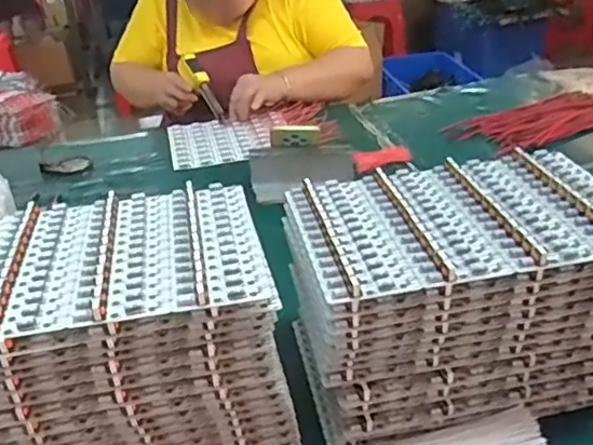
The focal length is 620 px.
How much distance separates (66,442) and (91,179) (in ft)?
2.17

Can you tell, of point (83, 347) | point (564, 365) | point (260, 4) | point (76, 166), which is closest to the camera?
point (83, 347)

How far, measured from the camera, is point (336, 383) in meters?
0.54

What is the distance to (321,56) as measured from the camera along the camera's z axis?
1280 mm

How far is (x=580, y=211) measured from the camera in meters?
0.56

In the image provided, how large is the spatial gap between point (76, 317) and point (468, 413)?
1.175 ft

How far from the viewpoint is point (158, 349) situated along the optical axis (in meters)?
0.48

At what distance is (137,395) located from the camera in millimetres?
489

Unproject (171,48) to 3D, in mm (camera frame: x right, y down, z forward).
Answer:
(-280, -389, 1378)

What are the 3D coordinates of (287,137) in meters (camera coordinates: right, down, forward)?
(-0.014, -0.129, 0.946)

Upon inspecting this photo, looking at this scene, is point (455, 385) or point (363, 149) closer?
point (455, 385)

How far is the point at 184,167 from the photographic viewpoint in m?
1.11

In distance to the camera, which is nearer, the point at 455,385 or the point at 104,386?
the point at 104,386

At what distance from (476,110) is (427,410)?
2.773ft

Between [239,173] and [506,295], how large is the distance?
67.4cm

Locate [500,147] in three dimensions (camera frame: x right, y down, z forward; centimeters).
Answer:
(35.0, -12.9, 108.1)

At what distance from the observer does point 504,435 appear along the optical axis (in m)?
0.57

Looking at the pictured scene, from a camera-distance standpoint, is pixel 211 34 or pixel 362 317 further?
pixel 211 34

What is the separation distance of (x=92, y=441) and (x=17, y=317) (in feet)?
0.43

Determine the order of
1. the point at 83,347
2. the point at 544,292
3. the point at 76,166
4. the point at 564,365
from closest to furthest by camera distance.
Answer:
1. the point at 83,347
2. the point at 544,292
3. the point at 564,365
4. the point at 76,166

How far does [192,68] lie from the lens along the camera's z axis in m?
1.28

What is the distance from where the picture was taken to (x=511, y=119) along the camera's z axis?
1163mm

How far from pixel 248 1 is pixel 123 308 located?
3.199 ft
